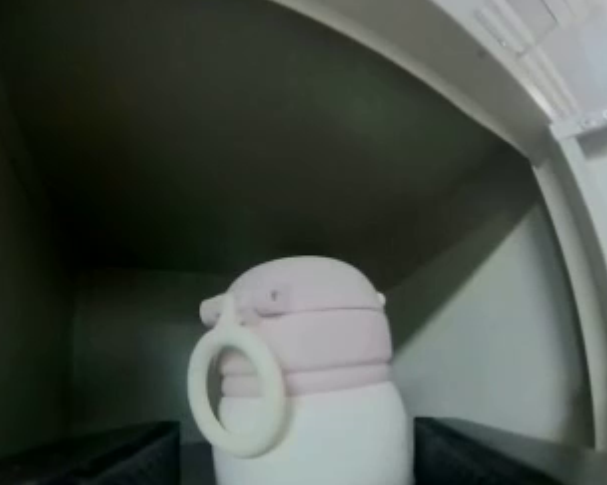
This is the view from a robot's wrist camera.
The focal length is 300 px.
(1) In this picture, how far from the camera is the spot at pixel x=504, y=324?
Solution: 0.184 m
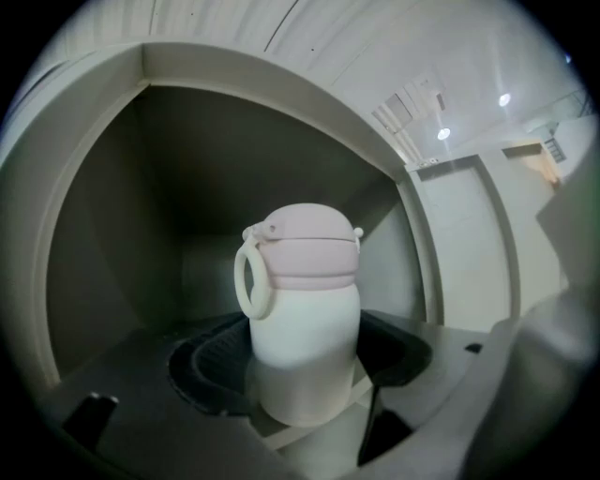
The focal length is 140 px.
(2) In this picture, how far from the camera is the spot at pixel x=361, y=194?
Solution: 0.186 m
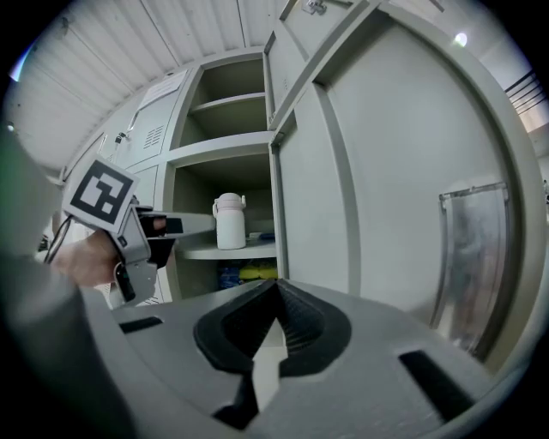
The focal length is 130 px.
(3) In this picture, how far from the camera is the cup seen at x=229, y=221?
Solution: 0.286 m
